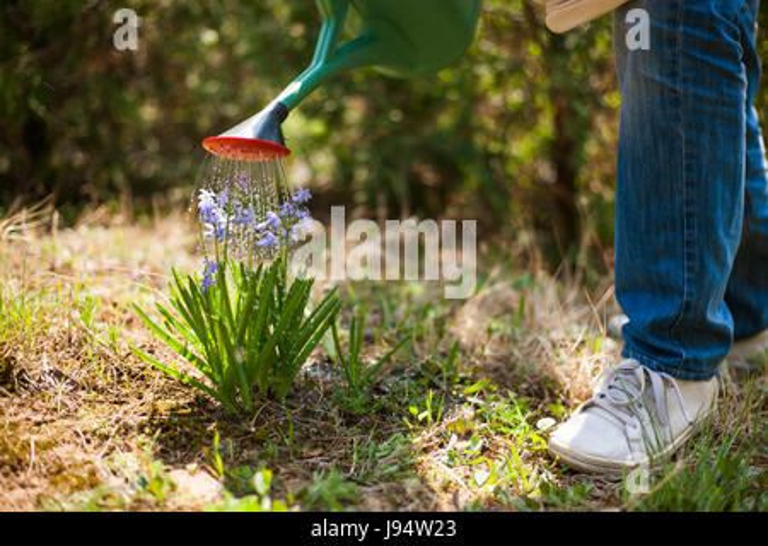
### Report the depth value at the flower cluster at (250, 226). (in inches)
~48.4 in

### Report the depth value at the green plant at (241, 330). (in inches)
~49.0 in

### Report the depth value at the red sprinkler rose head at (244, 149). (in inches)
~45.3 in

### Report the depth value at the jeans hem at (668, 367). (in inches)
~51.4 in

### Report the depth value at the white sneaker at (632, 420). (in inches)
~51.1 in

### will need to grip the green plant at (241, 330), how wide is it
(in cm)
~30.4 cm

